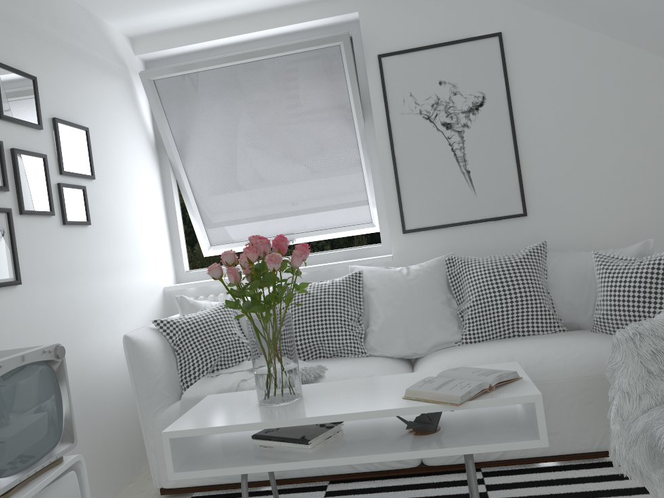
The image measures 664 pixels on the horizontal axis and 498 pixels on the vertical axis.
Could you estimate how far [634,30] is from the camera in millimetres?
3210

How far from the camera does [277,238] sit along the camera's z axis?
223 centimetres

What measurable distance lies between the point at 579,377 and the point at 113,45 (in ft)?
9.99

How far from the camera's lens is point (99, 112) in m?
3.25

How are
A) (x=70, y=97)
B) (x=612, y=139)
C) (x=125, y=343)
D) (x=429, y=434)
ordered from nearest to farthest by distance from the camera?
(x=429, y=434)
(x=125, y=343)
(x=70, y=97)
(x=612, y=139)

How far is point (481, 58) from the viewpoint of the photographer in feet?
11.5

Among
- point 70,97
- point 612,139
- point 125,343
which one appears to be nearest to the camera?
point 125,343

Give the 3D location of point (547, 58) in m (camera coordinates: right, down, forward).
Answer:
(1.23, -1.09, 3.46)

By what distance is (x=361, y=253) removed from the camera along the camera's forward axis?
378cm

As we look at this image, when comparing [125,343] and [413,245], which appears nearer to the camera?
[125,343]

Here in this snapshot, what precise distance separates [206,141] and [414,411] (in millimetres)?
2591

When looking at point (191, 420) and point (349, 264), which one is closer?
point (191, 420)

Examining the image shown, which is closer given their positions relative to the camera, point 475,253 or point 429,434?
point 429,434

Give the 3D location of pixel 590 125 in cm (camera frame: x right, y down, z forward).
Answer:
(147, -70, 344)

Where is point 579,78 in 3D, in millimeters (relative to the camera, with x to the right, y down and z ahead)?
(1410, -973, 3434)

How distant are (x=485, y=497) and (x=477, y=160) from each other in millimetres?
1918

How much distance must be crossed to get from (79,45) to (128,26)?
1.73ft

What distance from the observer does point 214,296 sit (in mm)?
3673

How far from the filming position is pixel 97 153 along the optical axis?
10.4 feet

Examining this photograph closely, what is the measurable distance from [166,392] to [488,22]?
2.69m

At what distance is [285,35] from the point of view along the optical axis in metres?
3.80

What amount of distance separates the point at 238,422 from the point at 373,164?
2.17m

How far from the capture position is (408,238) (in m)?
3.60
